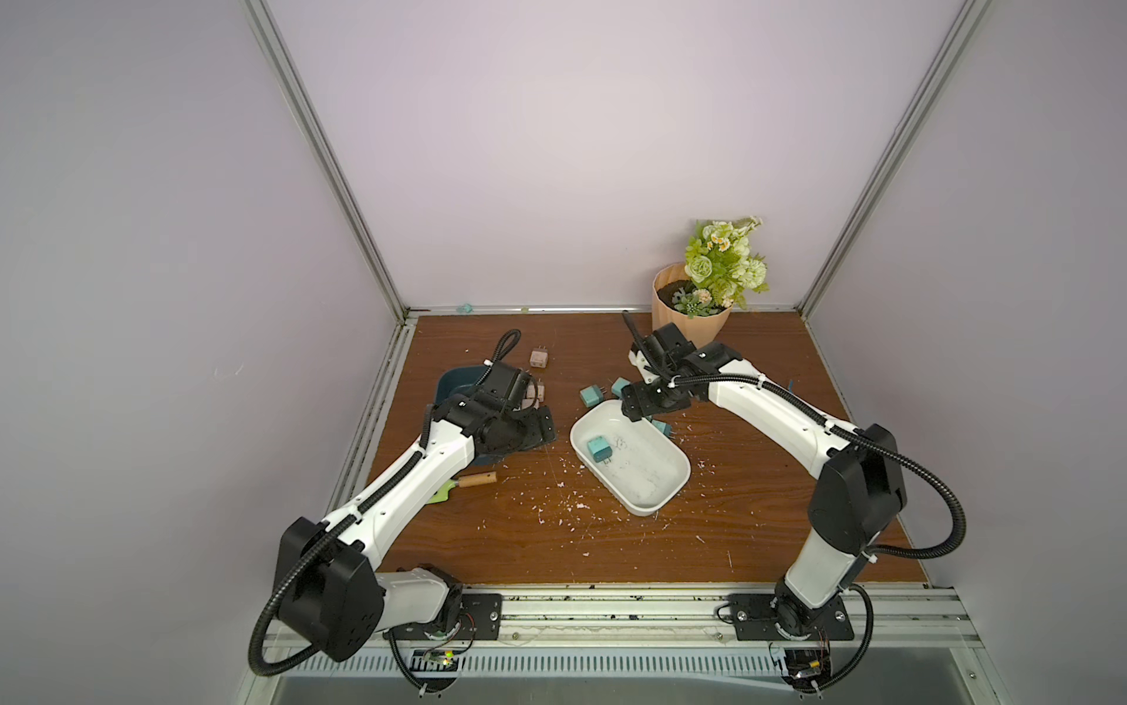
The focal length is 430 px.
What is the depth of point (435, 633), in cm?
68.6
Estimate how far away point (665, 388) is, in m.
0.720
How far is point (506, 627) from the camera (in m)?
0.746
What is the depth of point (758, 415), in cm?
54.8
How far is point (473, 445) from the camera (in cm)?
55.8
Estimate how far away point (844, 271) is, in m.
1.108
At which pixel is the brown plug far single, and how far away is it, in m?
(538, 356), 1.100 m
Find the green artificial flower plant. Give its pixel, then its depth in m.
(721, 269), 0.934 m
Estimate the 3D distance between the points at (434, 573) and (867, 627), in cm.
71.4
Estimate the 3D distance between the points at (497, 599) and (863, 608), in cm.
62.2
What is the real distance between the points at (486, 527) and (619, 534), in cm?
26.5
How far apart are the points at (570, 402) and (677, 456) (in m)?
0.291
